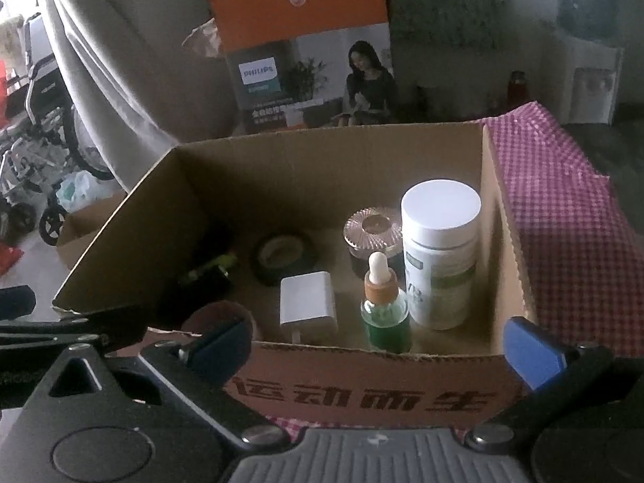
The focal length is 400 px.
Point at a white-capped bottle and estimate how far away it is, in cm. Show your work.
Pixel: (443, 251)
Endpoints: (404, 255), (477, 255)
Apparent size = 477 - 404 = 73 px
True size ≈ 4.6 cm
Depth = focal length · true size / apparent size = 400 · 4.6 / 73 = 25.2 cm
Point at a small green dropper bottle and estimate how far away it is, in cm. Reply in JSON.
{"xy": [384, 304], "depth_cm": 24.1}
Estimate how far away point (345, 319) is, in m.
0.312
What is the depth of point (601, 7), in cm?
112.9
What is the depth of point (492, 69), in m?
1.531
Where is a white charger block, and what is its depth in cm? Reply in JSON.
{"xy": [306, 301], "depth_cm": 29.6}
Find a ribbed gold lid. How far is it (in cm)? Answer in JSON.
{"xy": [374, 235], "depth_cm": 32.1}
